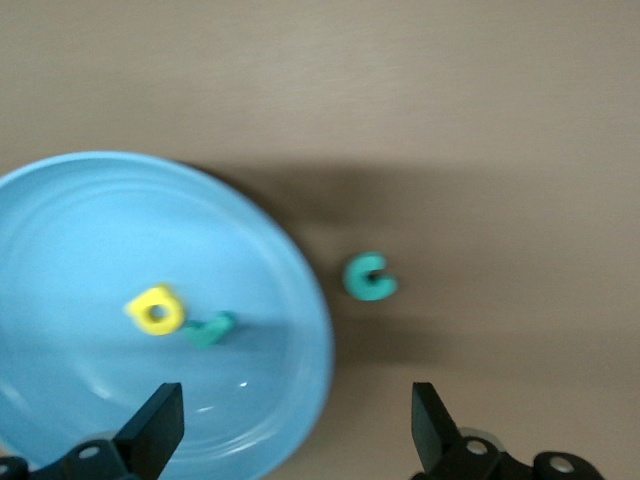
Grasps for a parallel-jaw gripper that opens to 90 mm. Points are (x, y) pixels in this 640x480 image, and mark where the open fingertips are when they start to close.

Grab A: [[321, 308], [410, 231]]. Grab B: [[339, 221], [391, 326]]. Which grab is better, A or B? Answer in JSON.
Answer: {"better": "B", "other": "blocked"}

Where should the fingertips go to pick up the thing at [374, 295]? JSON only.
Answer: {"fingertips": [[349, 240], [386, 308]]}

